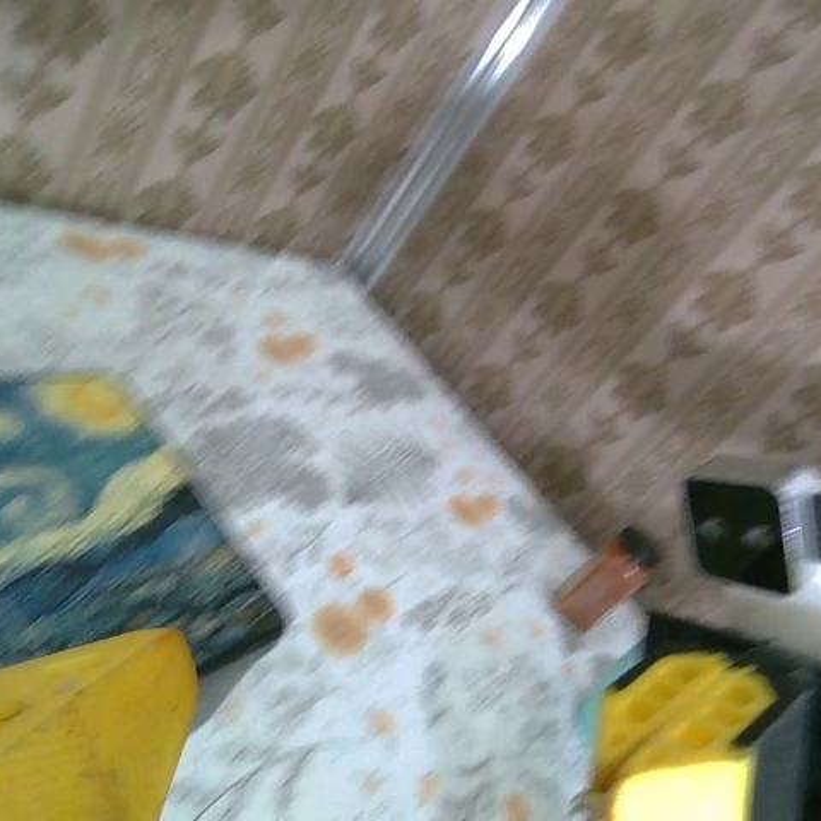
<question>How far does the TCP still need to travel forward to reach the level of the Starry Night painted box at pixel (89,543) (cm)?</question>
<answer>The Starry Night painted box at pixel (89,543) lies ahead of the gripper tips, along the gripper axis, by 16 cm.</answer>
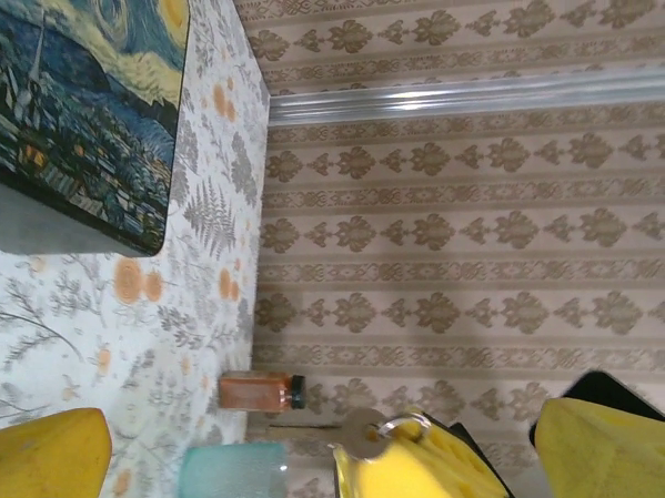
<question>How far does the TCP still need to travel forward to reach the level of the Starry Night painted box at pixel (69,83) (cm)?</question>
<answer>The Starry Night painted box at pixel (69,83) lies ahead of the gripper tips, along the gripper axis, by 12 cm.</answer>
